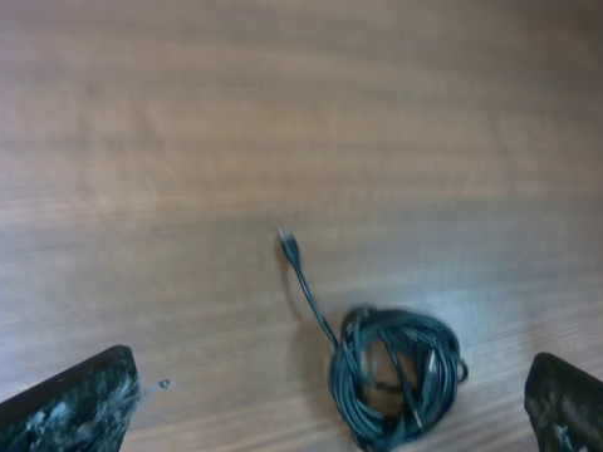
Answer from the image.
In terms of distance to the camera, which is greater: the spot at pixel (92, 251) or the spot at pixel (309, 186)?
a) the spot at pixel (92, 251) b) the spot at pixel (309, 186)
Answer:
b) the spot at pixel (309, 186)
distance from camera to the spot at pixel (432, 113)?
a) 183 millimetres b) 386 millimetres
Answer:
b) 386 millimetres
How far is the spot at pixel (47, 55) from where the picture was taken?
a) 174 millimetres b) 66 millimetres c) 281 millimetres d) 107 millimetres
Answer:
c) 281 millimetres
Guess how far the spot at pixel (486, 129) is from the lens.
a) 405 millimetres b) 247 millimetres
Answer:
a) 405 millimetres
